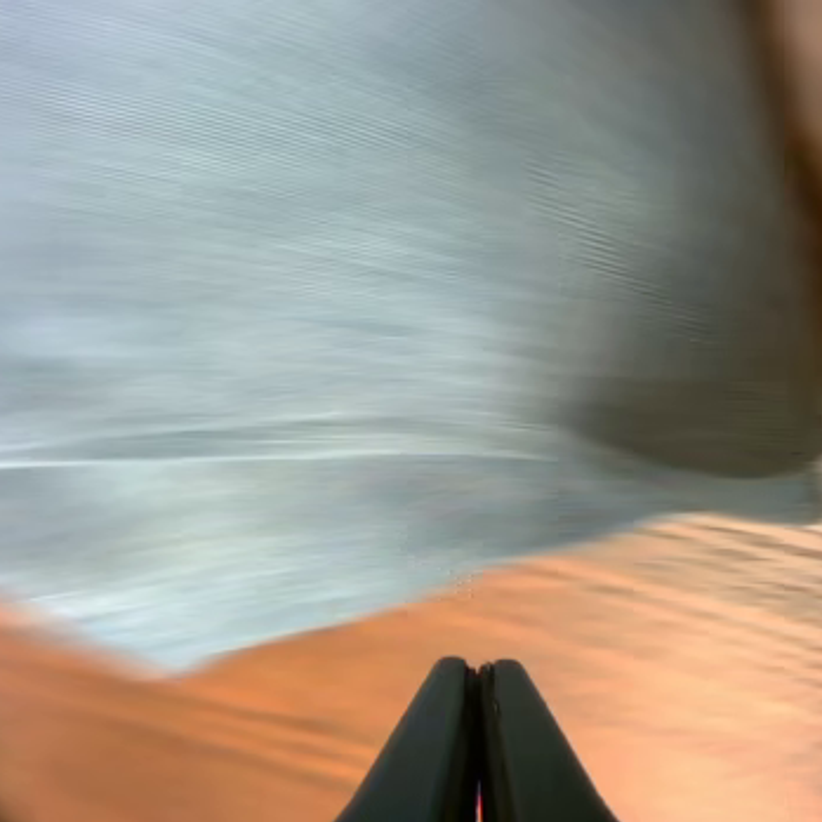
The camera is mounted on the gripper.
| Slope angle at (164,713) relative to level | 0 degrees |
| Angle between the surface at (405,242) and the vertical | 89 degrees |
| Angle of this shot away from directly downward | 43 degrees |
